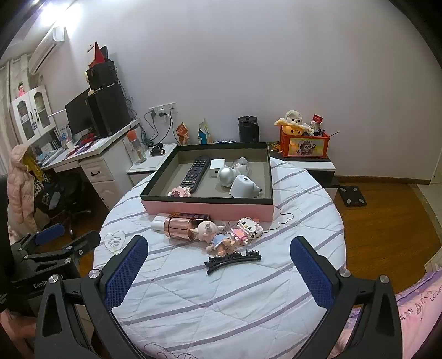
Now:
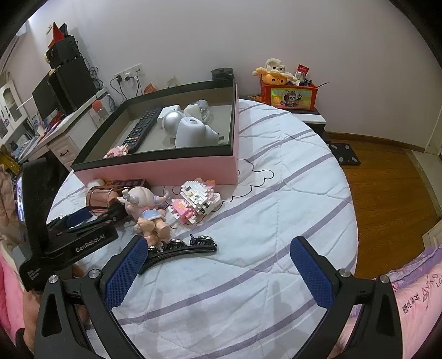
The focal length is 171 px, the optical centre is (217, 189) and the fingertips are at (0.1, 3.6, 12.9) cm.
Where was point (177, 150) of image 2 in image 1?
[236, 199]
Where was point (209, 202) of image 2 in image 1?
[257, 231]
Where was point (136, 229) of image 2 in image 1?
[211, 247]
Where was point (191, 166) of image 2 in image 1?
[244, 209]
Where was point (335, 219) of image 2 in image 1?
[330, 243]
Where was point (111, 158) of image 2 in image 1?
[180, 197]
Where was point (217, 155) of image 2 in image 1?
[263, 204]
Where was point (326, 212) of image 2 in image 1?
[324, 238]
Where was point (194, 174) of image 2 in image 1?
[245, 214]
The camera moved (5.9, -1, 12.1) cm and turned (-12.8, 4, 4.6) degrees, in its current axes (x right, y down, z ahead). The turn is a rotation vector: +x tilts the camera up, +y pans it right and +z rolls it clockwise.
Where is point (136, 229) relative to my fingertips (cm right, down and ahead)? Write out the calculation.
Same point in image 1: (211, 247)
Lens distortion: too large to triangulate
Depth: about 17.2 cm
Right of the camera: about -9.2 cm
Down from the camera: about 4.5 cm
Offset = (right, down, depth) - fingertips = (-9.2, 4.5, 17.2) - (0.1, 3.6, 12.9) = (-9.3, 0.9, 4.3) cm
Between the fingers? no
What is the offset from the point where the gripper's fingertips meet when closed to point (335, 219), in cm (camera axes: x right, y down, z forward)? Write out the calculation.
Same point in image 1: (330, 243)
Lens distortion: too large to triangulate
Depth: about 15.5 cm
Right of the camera: about 13.1 cm
Down from the camera: about 3.4 cm
Offset = (right, down, depth) - fingertips = (13.1, 3.4, 15.5) - (0.1, 3.6, 12.9) = (13.0, -0.2, 2.6) cm
Between the fingers? no
